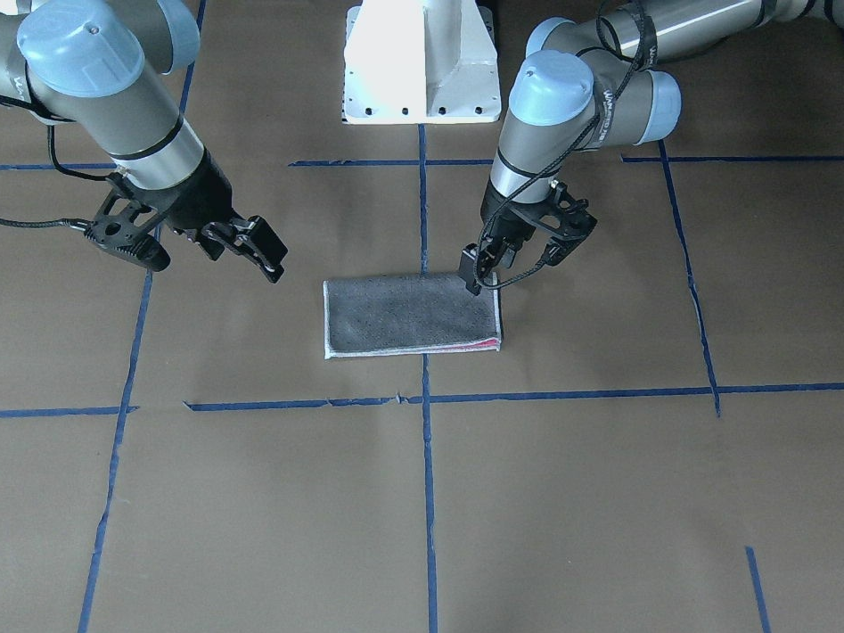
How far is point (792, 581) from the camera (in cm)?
75.7
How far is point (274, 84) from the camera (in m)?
1.054
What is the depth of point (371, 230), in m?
0.940
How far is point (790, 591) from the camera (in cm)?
75.4
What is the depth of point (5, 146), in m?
0.970
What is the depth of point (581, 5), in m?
1.160
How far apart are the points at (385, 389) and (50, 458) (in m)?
0.429
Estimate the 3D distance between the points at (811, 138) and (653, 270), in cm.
41.5
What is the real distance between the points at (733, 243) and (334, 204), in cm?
62.5
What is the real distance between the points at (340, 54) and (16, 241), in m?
0.588
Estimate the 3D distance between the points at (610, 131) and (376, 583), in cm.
58.5
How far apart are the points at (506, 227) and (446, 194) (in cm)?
26.6
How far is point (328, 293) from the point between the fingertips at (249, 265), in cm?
15.8
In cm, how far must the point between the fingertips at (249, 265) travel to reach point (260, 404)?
19.6
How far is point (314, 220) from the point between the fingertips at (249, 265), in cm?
22.5
